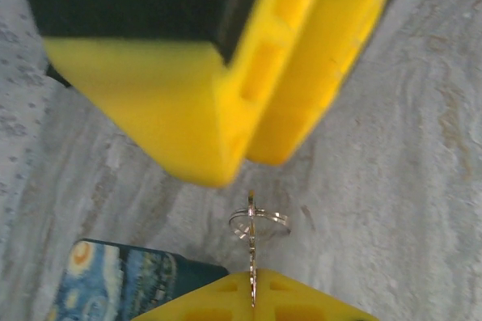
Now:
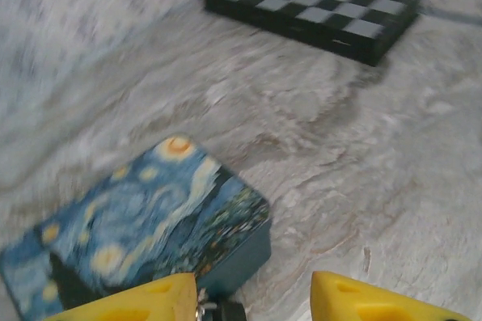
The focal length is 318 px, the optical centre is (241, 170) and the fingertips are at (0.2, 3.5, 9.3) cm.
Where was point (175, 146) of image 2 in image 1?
[80, 255]
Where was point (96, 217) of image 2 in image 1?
out of view
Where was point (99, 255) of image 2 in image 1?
out of view
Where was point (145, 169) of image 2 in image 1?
[68, 296]
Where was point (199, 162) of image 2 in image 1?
[102, 256]
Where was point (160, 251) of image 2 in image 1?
out of view
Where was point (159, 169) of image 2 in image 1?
[77, 287]
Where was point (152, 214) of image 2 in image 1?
out of view
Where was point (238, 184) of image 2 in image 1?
[138, 255]
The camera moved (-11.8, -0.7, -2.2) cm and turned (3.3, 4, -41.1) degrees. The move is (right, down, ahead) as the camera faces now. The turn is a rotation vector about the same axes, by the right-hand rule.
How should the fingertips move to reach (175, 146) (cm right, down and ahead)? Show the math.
Match in image 1: (80, 255)
Lens distortion: small
Without the rotation = (80, 255) rotated by (-3.3, -4, 41.1) degrees = (28, 135)
Shift in x = 28 - 175 = -147 px
Pixels from centre = 28 - 241 = -213 px
Depth = (focal length × move right - pixels from centre × move ahead) / shift = (318 × (-11.8) - (-213) × (-2.2)) / (-147) = (-3752.4 - 468.6) / (-147) = -4221 / (-147) = 28.7 cm
Right of the camera = (x - centre x) × depth / focal length = (175 - 241) × 28.7 / 318 = -6.0 cm
Down from the camera = (y - centre y) × depth / focal length = (146 - 170) × 28.7 / 318 = -2.2 cm
Offset = (right, down, depth) - fingertips = (-6.0, -2.2, 28.7) - (0.2, 3.5, 9.3) = (-6.2, -5.7, 19.4) cm
Between the fingers? no
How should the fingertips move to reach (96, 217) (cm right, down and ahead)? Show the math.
Match in image 1: out of view, so can't triangulate
Depth by eye ≈ 24.1 cm
Right of the camera = (x - centre x) × depth / focal length = (96 - 241) × 24.1 / 318 = -11.0 cm
Down from the camera = (y - centre y) × depth / focal length = (217 - 170) × 24.1 / 318 = 3.6 cm
Offset = (right, down, depth) - fingertips = (-11.0, 3.6, 24.1) - (0.2, 3.5, 9.3) = (-11.2, 0.1, 14.8) cm
Between the fingers? no
